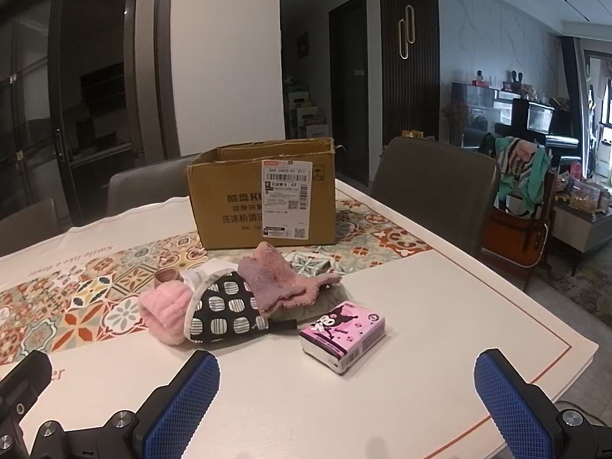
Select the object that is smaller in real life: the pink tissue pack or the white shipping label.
the pink tissue pack

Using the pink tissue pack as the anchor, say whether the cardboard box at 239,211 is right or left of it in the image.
left

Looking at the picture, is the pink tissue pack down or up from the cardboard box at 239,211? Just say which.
down

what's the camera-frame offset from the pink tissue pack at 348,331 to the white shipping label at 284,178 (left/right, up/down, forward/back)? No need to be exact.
left 9 centimetres, up 18 centimetres, forward 15 centimetres

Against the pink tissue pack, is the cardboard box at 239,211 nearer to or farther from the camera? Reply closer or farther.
farther

